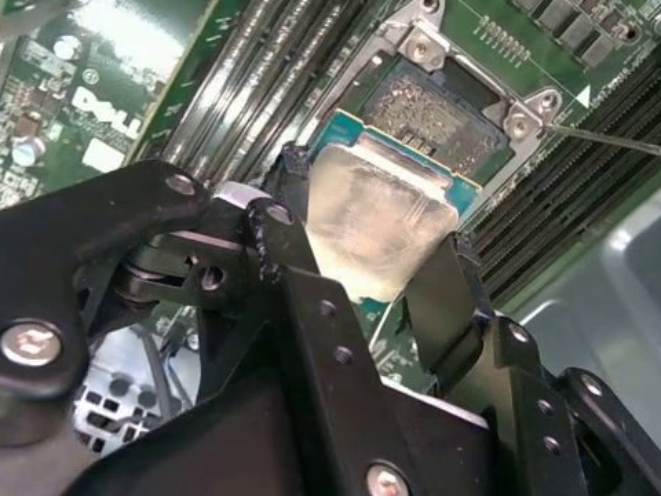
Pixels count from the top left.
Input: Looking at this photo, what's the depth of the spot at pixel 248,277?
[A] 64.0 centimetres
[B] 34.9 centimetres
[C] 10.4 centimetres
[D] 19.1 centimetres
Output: [C]
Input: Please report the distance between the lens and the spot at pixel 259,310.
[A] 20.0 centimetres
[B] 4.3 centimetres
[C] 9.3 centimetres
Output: [C]
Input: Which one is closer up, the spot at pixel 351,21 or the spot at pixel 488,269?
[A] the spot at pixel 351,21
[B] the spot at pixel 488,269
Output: [A]
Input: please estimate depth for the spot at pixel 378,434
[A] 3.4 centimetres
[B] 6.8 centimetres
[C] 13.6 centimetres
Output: [B]
